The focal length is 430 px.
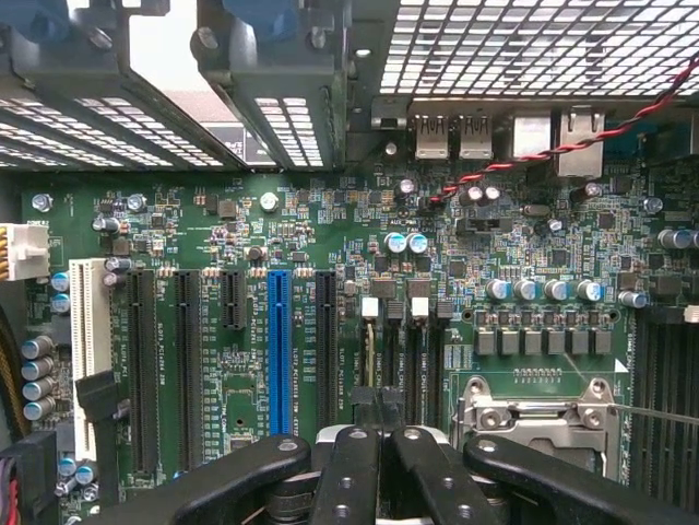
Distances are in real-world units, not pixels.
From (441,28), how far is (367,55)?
23 mm

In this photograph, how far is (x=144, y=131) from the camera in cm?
12.5

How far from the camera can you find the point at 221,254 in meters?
0.19

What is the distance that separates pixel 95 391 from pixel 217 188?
0.324 feet

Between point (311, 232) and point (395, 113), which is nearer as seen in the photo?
point (395, 113)

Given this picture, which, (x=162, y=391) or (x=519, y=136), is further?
(x=162, y=391)

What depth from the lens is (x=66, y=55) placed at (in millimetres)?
81

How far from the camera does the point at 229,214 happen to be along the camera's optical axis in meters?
0.19

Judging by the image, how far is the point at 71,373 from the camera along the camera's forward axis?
19.6cm

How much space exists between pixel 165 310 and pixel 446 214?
0.439 ft

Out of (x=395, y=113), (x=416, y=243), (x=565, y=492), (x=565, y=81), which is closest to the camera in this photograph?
(x=565, y=492)

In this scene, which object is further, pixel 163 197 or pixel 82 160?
pixel 163 197

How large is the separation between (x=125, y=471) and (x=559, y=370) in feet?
0.68

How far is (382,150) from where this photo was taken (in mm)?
184

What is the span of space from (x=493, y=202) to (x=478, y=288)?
0.04 metres

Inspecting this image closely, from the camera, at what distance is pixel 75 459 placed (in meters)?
0.18

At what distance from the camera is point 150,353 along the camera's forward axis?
19.2 cm

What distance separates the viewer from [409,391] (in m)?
0.20

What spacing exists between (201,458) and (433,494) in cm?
15.0

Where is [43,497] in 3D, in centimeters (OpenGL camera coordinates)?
(-13.2, -9.9, -18.5)

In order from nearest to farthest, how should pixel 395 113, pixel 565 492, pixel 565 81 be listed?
1. pixel 565 492
2. pixel 565 81
3. pixel 395 113

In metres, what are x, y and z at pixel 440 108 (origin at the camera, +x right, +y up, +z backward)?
(0.035, 0.060, -0.163)

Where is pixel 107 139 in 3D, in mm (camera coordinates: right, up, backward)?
(-76, 40, -134)
